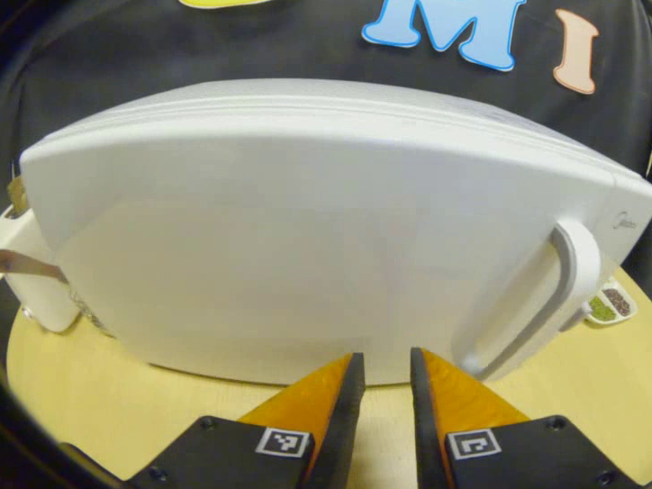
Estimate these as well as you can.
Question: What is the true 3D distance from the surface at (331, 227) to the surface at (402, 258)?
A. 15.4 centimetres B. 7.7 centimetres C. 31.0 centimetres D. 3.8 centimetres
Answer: D

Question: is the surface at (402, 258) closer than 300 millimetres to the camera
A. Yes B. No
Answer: A

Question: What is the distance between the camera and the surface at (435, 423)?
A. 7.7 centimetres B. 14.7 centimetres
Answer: A

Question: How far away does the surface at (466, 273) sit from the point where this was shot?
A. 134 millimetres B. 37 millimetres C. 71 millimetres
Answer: A

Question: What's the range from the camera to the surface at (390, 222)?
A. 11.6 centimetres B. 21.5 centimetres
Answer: A

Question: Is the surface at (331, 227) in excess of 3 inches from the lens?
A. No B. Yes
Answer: B

